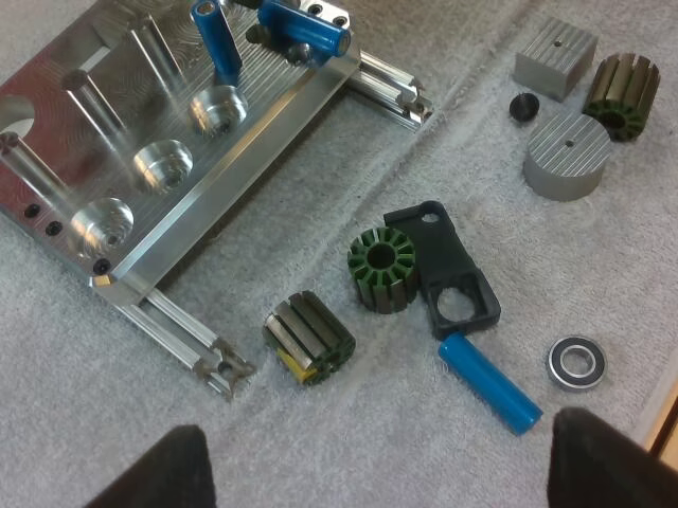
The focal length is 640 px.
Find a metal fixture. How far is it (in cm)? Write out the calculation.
Pixel: (570, 147)
Edge pixels: (550, 198), (582, 116)
Size in the image = sqrt((582 - 550)^2 + (198 - 116)^2) = 88 px
Physical size ≈ 5.4 cm
Distance from the camera = focal length * physical size / size in the image = 640 * 5.4 / 88 = 39.3 cm
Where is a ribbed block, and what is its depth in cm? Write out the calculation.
Pixel: (556, 58)
Edge pixels: (528, 45), (584, 73)
Size in the image = sqrt((584 - 528)^2 + (73 - 45)^2) = 63 px
Physical size ≈ 4.3 cm
Distance from the camera = focal length * physical size / size in the image = 640 * 4.3 / 63 = 43.7 cm
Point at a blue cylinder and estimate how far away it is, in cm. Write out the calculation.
Pixel: (512, 404)
Edge pixels: (445, 339), (532, 425)
Size in the image = sqrt((532 - 445)^2 + (425 - 339)^2) = 122 px
Physical size ≈ 6.5 cm
Distance from the camera = focal length * physical size / size in the image = 640 * 6.5 / 122 = 34.1 cm
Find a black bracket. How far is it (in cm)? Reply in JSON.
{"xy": [446, 265], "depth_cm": 39.4}
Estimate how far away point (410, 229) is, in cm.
40.9
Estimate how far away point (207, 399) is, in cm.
39.3
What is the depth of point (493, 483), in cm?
34.9
